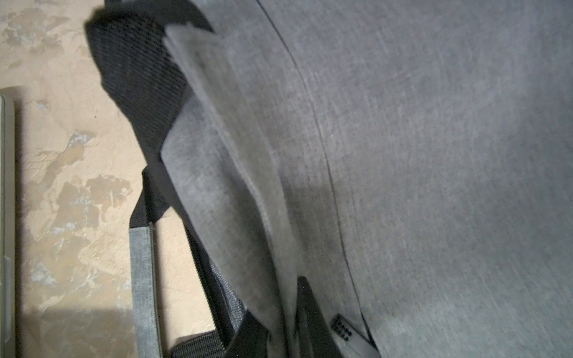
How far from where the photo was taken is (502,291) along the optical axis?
108 mm

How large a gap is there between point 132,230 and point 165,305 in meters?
0.06

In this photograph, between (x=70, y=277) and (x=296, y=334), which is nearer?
(x=296, y=334)

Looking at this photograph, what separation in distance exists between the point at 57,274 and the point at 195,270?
0.11 metres

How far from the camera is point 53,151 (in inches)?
6.77

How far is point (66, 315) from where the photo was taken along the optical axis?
152 mm

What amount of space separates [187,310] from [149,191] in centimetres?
9.0

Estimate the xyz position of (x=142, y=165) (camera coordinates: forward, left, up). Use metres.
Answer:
(0.166, 0.117, 0.009)

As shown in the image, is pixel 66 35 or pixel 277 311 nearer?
pixel 277 311

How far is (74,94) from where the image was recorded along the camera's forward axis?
17.9 centimetres

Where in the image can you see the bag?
[402,155]

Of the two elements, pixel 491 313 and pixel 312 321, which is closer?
pixel 312 321

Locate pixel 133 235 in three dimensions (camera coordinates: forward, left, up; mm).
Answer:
(158, 118, -42)

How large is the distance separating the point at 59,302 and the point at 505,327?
29.4cm

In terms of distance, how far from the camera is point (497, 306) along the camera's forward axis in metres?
0.11

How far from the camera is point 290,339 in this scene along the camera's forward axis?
61 mm

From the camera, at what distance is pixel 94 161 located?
0.17 metres

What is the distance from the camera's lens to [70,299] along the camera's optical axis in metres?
0.15
